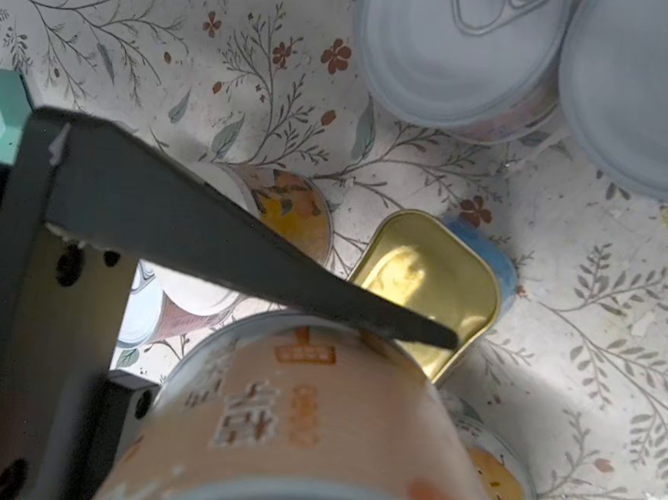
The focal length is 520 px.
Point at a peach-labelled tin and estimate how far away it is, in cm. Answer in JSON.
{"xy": [294, 398], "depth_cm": 7.8}
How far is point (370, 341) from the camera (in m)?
0.108
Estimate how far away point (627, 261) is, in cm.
20.3
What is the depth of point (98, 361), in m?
0.127
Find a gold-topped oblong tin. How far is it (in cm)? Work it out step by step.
Pixel: (421, 270)
Edges: (373, 236), (475, 338)
Size in pixels = √((475 − 373)² + (338 − 236)²) = 144 px
Actual size ≈ 5.4 cm
Depth = focal length × actual size / size in pixels = 520 × 5.4 / 144 = 19.5 cm
